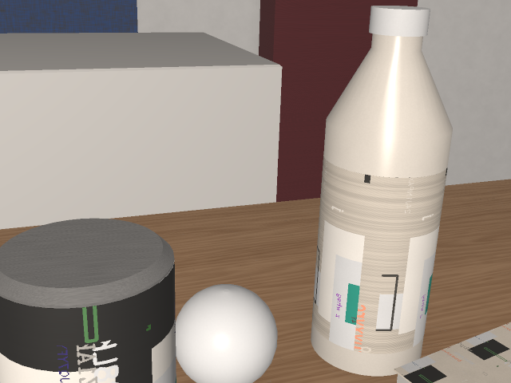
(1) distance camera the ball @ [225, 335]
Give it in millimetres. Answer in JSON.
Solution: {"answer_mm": 318}
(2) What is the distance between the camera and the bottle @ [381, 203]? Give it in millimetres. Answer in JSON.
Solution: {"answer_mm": 327}
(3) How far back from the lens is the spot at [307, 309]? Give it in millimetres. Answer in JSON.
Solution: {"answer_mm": 430}
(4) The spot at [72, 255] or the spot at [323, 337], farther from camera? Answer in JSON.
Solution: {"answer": "spot at [323, 337]"}
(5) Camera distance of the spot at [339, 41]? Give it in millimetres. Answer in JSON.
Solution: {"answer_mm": 2805}
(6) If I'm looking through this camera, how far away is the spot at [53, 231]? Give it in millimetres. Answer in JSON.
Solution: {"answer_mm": 241}
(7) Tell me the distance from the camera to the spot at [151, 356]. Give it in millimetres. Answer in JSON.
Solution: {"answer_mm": 221}
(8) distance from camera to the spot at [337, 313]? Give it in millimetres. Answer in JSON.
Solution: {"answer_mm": 359}
